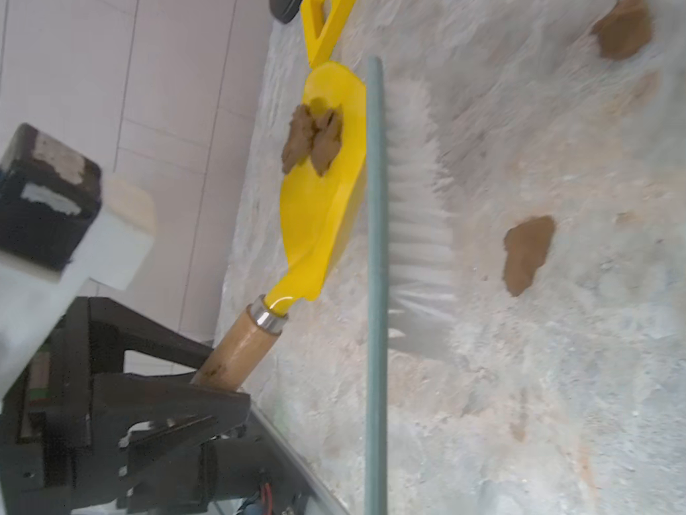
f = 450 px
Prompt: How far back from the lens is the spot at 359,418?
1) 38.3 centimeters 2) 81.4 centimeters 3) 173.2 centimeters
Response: 1

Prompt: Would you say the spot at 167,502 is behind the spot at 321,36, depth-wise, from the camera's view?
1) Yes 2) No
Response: 2

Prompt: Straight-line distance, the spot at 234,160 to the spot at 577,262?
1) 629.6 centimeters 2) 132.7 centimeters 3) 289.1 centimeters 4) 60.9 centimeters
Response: 4

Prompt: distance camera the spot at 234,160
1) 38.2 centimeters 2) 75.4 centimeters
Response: 2

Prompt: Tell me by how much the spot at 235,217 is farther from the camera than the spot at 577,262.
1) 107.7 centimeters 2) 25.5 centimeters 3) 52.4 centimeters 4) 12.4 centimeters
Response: 3

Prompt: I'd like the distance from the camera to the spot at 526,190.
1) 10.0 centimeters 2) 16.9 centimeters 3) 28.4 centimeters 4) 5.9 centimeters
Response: 3

